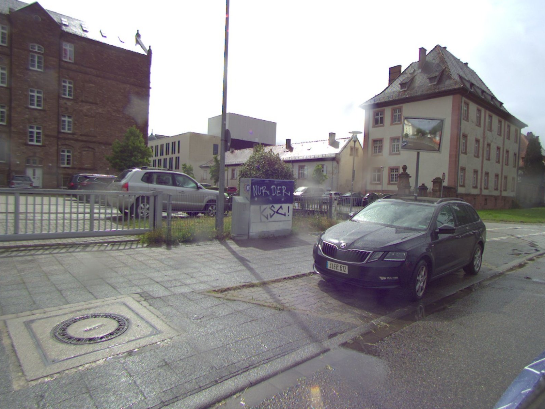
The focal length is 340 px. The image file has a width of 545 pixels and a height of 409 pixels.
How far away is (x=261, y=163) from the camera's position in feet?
42.2

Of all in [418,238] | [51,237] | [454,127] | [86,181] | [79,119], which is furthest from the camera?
[79,119]

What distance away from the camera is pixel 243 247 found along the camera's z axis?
26.2 feet

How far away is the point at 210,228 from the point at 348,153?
39404mm

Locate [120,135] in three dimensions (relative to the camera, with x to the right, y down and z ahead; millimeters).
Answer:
(-19073, -8271, 41640)

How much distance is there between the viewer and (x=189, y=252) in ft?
22.9

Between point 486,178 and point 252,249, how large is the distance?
133 feet

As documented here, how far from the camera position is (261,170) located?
1265cm

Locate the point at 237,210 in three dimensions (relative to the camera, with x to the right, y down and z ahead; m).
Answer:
(-0.94, 0.17, 9.00)

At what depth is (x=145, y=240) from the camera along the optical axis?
7873mm

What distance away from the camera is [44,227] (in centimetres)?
831

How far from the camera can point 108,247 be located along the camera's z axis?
7.07 metres

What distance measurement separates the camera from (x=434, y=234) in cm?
545

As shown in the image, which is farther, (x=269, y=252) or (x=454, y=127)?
(x=454, y=127)

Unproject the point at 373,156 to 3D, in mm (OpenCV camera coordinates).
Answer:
(12112, -5548, 40837)

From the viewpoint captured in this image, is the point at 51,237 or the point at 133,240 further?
the point at 133,240

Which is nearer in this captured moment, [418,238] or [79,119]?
[418,238]

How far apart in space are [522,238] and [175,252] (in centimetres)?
1247

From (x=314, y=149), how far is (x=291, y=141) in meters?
7.33

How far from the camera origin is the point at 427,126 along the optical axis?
118 ft

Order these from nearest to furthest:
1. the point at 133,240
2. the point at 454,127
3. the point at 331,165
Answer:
the point at 133,240, the point at 454,127, the point at 331,165

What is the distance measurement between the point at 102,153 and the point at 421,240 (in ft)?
140

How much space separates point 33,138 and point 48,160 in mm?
2529
